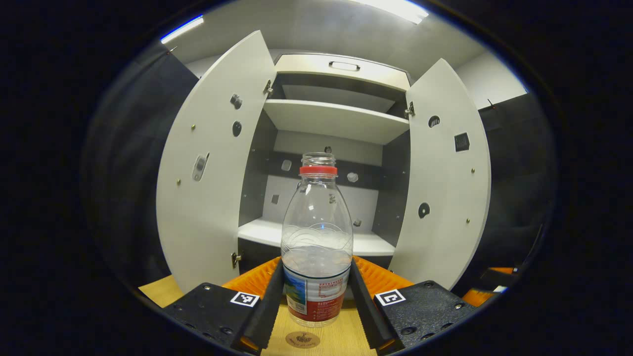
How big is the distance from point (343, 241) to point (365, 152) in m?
0.655

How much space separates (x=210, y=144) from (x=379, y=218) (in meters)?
0.661

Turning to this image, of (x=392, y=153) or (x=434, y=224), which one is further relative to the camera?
(x=392, y=153)

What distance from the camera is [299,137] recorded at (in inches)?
27.83

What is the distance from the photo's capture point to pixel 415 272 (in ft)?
0.886

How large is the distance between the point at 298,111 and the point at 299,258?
1.693ft

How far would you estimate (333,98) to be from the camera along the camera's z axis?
616 mm

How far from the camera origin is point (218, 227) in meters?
0.313

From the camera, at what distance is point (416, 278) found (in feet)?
0.827

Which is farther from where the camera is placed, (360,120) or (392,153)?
(392,153)

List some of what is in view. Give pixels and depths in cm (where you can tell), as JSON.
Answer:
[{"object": "round coaster", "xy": [302, 339]}, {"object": "handle", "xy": [344, 66], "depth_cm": 43.1}, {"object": "clear plastic bottle", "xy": [317, 232]}, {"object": "cabinet", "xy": [367, 154], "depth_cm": 69.8}]

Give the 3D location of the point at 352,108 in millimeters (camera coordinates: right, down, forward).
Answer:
(116, -250, 428)

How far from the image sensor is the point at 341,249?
10.9 cm

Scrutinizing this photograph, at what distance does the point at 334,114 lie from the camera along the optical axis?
481mm

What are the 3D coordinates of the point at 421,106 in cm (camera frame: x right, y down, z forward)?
(32.2, -25.3, 34.6)

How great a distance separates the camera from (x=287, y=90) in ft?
1.966

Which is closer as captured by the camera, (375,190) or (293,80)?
(293,80)

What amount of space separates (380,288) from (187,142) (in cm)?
31.6
